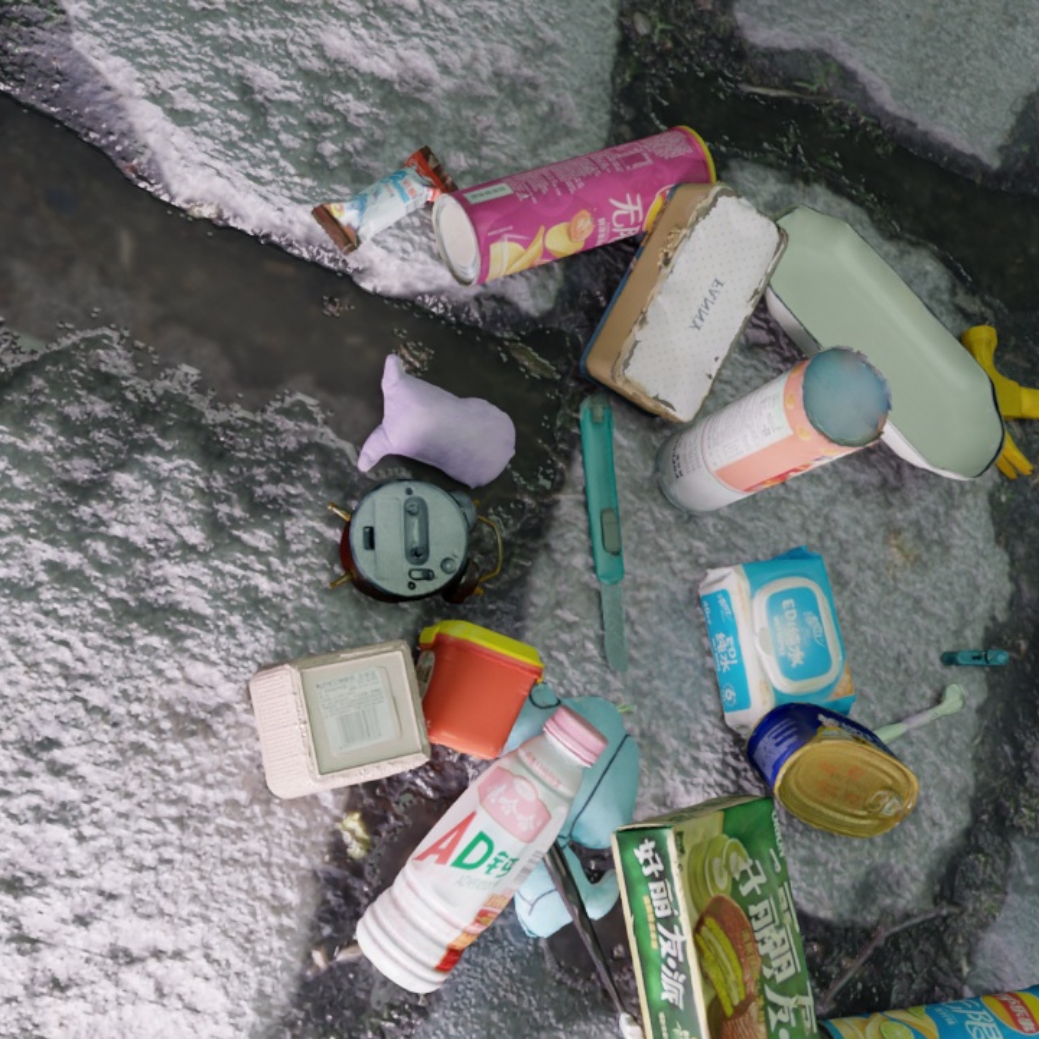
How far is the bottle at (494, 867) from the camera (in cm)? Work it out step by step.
Edge pixels: (586, 720), (383, 974)
True size ≈ 20.8 cm
Size in pixels = √((586 − 383)² + (974 − 720)²) = 325 px
Focal length ≈ 1320 px
Depth = focal length × true size ÷ size in pixels = 1320 × 20.8 ÷ 325 = 84.5 cm
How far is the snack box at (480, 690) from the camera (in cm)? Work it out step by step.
Edge pixels: (480, 625), (480, 759)
True size ≈ 8.9 cm
Size in pixels = 759 − 625 = 134 px
Depth = focal length × true size ÷ size in pixels = 1320 × 8.9 ÷ 134 = 87.7 cm
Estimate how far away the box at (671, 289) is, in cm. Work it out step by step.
Edge pixels: (736, 193), (633, 404)
True size ≈ 17.4 cm
Size in pixels = √((736 − 633)² + (404 − 193)²) = 235 px
Depth = focal length × true size ÷ size in pixels = 1320 × 17.4 ÷ 235 = 97.7 cm
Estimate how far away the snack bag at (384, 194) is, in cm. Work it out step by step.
Edge pixels: (327, 234), (442, 164)
True size ≈ 9.7 cm
Size in pixels = √((442 − 327)² + (234 − 164)²) = 135 px
Depth = focal length × true size ÷ size in pixels = 1320 × 9.7 ÷ 135 = 94.8 cm
